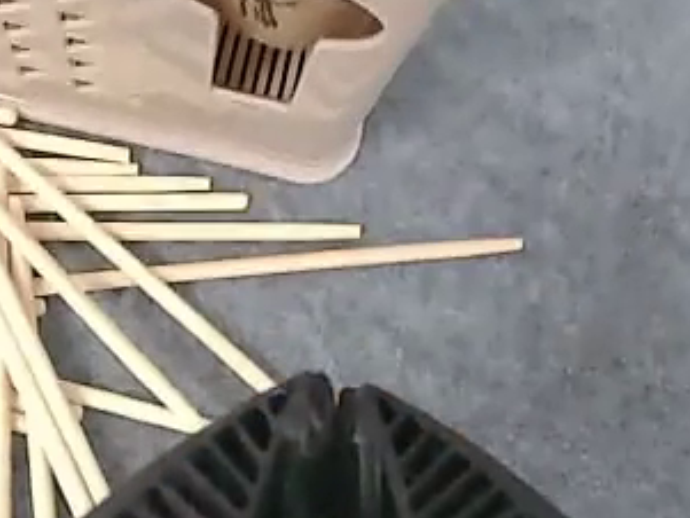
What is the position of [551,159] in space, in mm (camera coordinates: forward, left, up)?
(360, -73, 35)

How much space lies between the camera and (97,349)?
32.0cm

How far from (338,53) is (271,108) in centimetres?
4.8

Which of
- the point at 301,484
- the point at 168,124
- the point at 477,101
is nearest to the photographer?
the point at 301,484

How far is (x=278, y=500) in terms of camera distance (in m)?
0.12

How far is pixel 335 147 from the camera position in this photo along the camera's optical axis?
32.5 centimetres

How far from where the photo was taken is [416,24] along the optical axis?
225 millimetres

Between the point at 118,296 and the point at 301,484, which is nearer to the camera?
the point at 301,484

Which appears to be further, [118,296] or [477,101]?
[477,101]

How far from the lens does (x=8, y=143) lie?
32.2cm

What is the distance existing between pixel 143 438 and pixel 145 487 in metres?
0.21

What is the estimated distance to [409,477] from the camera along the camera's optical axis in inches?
4.52

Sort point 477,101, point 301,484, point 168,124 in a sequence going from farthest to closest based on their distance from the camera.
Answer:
point 477,101 > point 168,124 > point 301,484

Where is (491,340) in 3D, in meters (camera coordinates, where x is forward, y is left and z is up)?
(0.342, -0.049, -0.027)

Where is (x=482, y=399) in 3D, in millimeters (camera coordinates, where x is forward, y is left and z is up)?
(337, -45, -46)

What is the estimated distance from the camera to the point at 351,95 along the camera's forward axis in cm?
27.1

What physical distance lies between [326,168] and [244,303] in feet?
0.17

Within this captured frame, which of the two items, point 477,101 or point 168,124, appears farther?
point 477,101

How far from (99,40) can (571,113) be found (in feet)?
0.57

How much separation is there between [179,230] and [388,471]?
223 mm

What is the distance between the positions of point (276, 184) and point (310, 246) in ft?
0.08

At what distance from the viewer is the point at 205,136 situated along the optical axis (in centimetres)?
32.3

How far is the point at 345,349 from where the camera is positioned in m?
0.33
